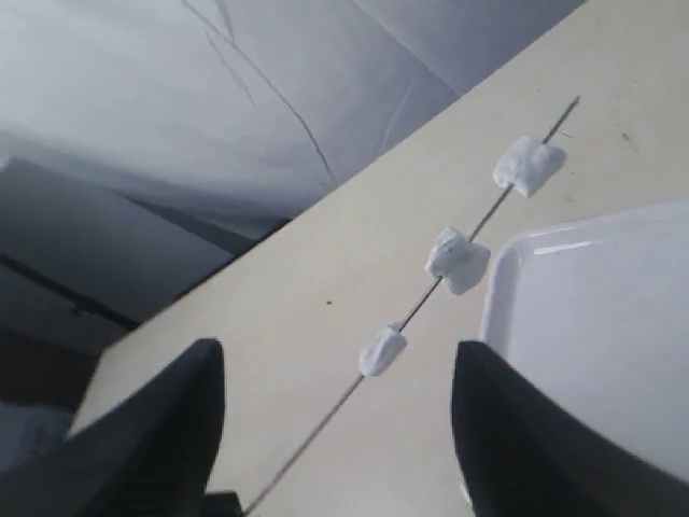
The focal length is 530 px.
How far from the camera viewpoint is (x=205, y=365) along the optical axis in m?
0.101

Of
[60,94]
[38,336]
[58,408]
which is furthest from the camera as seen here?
[38,336]

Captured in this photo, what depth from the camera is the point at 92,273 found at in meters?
1.540

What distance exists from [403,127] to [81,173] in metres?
0.607

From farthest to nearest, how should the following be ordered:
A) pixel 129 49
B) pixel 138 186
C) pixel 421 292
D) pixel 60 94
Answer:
pixel 138 186
pixel 60 94
pixel 129 49
pixel 421 292

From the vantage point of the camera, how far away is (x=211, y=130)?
83.2 centimetres

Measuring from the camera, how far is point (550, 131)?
1.489ft

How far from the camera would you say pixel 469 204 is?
0.485m

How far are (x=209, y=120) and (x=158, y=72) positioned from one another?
0.326 feet

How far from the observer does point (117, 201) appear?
1280 millimetres

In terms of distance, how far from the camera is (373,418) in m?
0.437

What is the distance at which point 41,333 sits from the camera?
6.491 feet

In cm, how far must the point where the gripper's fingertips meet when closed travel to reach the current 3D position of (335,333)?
42.2

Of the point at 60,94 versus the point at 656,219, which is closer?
the point at 656,219

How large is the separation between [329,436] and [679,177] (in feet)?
1.092

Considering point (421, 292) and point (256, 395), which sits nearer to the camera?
point (421, 292)

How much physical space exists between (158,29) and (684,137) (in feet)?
1.994

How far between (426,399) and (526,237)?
0.144m

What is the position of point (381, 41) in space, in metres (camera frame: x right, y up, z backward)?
(0.050, 0.252, -0.687)

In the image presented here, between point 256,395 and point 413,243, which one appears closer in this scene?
point 413,243

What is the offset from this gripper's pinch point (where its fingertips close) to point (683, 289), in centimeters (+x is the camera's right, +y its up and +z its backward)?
(19.4, 0.2, -18.4)

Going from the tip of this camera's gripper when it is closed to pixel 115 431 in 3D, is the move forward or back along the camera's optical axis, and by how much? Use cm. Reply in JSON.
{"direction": "back", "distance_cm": 4.2}

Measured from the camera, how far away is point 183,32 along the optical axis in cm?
69.3

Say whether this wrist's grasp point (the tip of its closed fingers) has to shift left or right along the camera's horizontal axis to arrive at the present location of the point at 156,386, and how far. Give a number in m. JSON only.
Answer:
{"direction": "left", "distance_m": 0.032}

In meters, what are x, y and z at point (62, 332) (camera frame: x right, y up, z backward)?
(-1.027, -0.351, -1.965)

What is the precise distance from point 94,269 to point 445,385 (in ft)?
4.503

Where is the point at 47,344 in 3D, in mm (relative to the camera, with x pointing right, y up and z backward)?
(-1117, -407, -2029)
